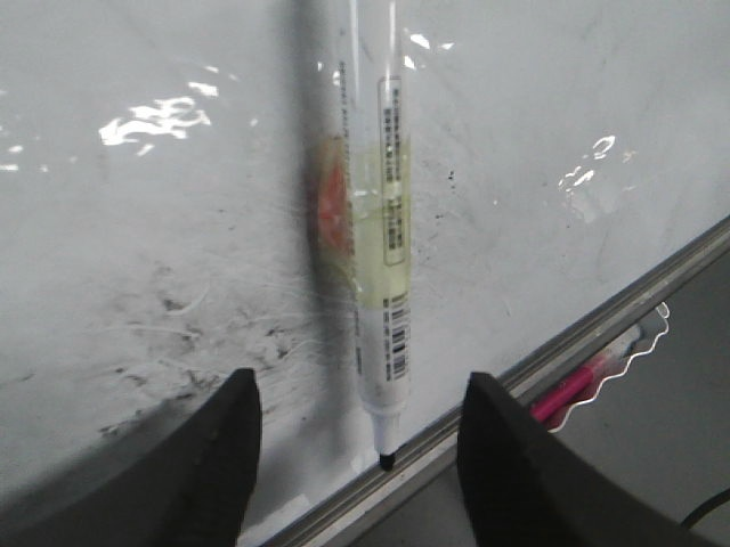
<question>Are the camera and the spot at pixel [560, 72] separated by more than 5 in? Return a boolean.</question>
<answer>true</answer>
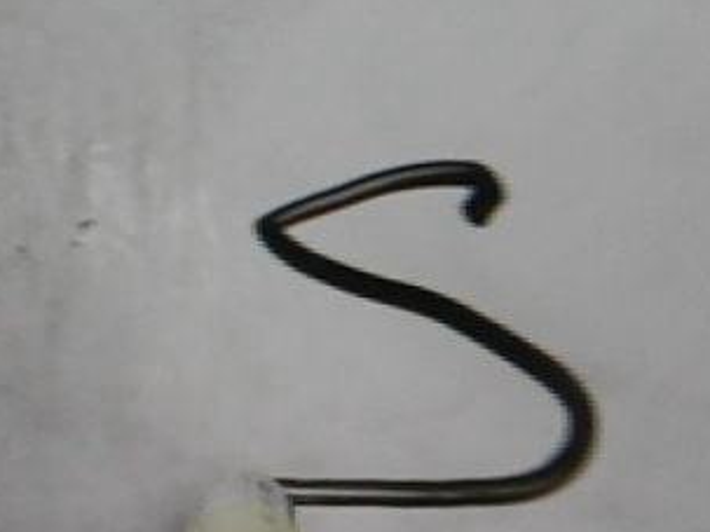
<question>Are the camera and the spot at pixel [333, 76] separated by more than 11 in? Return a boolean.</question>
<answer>false</answer>
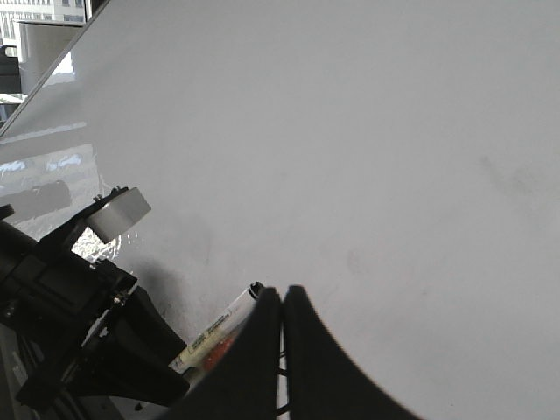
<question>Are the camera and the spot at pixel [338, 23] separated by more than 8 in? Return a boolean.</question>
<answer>true</answer>
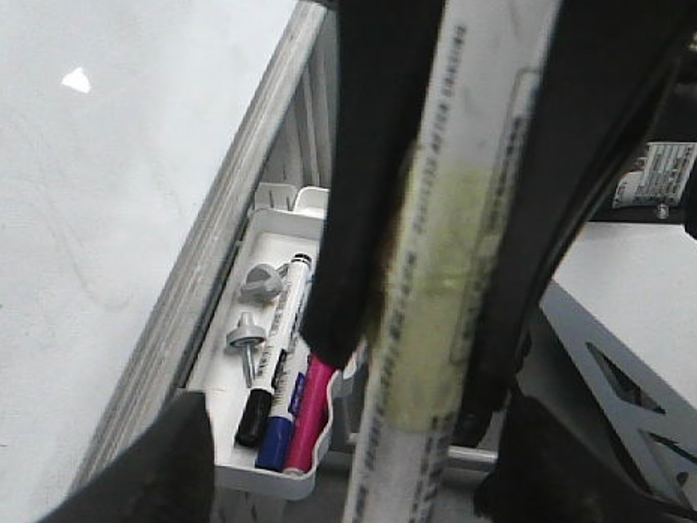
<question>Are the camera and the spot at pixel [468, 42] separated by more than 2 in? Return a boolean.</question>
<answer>true</answer>
